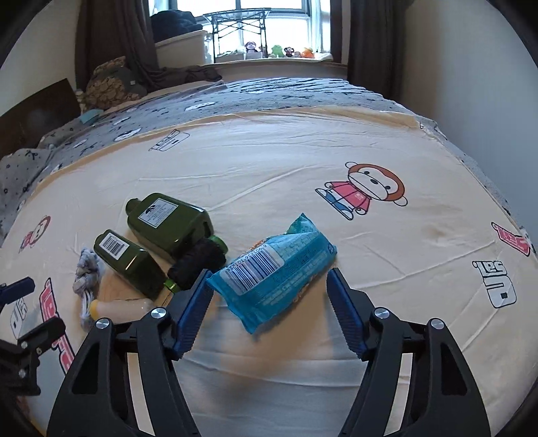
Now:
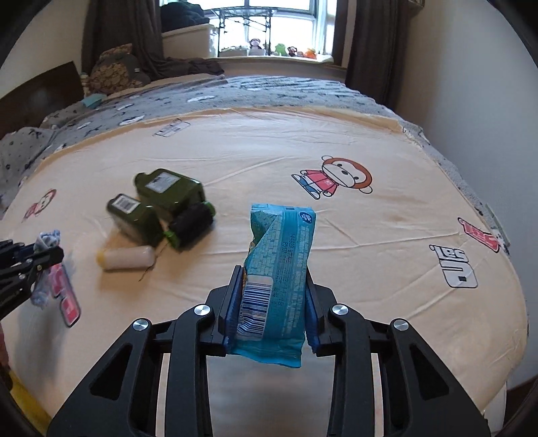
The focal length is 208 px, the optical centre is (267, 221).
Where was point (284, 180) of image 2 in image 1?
[308, 197]
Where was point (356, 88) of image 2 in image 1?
[360, 84]
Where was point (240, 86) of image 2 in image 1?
[240, 91]
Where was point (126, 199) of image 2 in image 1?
[114, 238]
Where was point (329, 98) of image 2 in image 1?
[337, 96]
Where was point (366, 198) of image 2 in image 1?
[402, 212]
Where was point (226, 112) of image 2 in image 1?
[229, 119]
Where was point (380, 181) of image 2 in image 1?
[412, 189]
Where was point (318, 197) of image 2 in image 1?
[351, 216]
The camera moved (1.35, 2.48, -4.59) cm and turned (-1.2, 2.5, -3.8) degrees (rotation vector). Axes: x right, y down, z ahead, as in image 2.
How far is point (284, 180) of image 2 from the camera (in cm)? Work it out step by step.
In image 1: (308, 197)
Lens distortion: small
Without the rotation = (308, 197) rotated by (1.2, -2.5, 3.8) degrees = (300, 195)
Parallax in x = 300 - 284 = 16 px
Pixels from centre = 300 - 267 = 33 px
Depth = (focal length * move right - pixels from centre * move ahead) / parallax = (208 * 1.35 - 33 * (-4.59)) / 16 = (280.8 - (-151.47)) / 16 = 432.27 / 16 = 27.0 cm
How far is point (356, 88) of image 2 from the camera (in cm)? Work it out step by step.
In image 1: (360, 84)
Lens distortion: too large to triangulate
Estimated depth: about 118.1 cm
